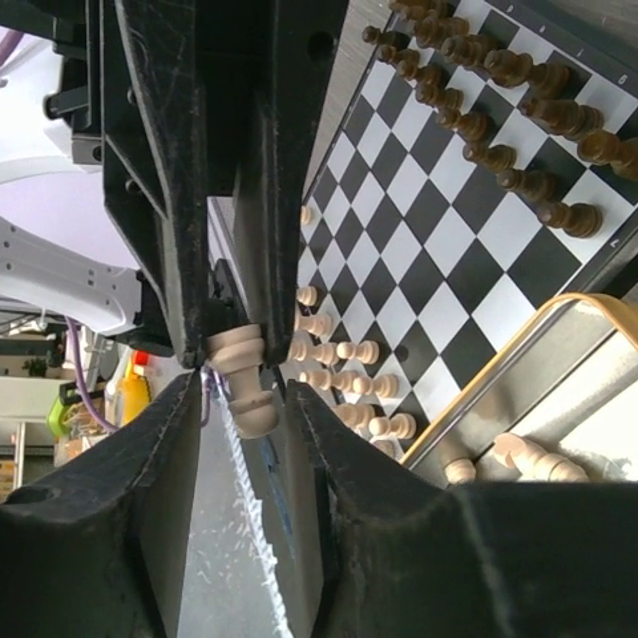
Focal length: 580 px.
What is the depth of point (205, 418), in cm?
69.5
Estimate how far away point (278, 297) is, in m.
0.145
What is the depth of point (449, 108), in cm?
32.9
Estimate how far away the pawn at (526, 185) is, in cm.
28.5
